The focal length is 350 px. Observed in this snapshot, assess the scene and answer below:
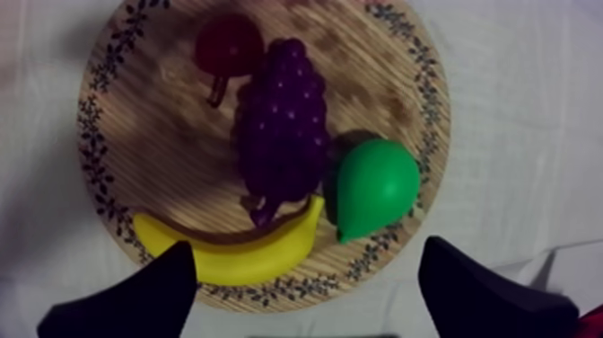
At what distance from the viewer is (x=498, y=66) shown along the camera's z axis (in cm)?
31.6

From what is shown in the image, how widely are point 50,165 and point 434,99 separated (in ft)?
1.15

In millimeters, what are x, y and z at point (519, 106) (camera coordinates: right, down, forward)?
(247, -74, 332)

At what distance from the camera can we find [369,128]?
29.7 centimetres

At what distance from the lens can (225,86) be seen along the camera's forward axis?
26.5 centimetres

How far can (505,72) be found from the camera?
32.0cm

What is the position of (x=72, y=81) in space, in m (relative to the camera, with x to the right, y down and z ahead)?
(-0.192, -0.076, 0.238)

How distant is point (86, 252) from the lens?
0.889ft

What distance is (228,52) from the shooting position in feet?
0.72

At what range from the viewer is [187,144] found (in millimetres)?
270

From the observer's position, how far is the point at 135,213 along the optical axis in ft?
0.87

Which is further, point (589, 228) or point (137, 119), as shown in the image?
point (589, 228)

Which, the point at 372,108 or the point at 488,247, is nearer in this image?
the point at 372,108

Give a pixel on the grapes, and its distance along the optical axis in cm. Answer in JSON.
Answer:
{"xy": [281, 126], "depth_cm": 23.4}

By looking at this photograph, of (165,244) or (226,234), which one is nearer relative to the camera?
(165,244)

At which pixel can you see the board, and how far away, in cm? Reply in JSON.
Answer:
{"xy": [152, 153], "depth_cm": 26.4}

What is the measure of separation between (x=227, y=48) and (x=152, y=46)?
0.241 feet

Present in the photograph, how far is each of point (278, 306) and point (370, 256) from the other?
0.10 metres

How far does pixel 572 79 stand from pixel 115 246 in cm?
56.8
